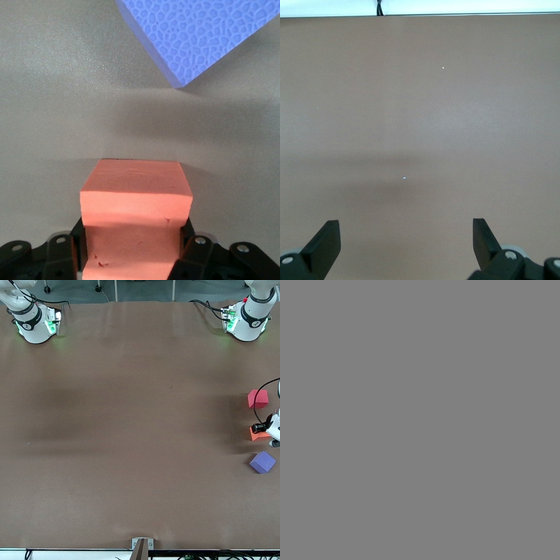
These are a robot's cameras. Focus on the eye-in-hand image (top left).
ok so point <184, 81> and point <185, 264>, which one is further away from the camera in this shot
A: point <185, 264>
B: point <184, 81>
B
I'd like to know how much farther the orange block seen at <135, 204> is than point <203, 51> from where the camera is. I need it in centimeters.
2.1 cm
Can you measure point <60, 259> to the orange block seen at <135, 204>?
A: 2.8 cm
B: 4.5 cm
B
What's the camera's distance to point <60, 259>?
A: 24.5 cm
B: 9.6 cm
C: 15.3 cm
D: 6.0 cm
B
